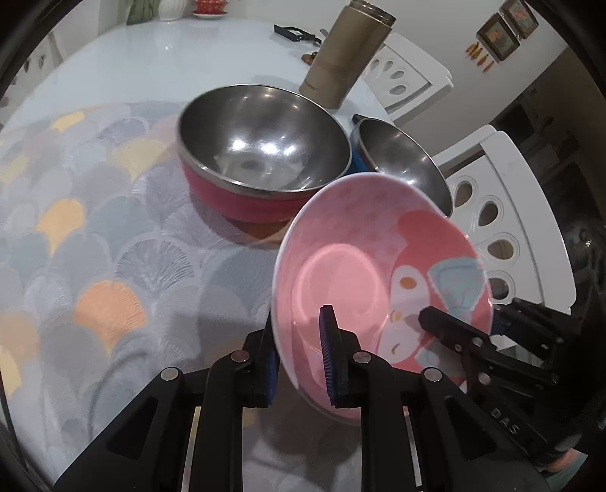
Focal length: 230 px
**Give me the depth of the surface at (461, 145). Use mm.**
324 mm

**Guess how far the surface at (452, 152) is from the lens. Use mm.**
341 mm

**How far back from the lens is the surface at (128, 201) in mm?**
140 mm

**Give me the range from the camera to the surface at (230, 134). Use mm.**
163 mm

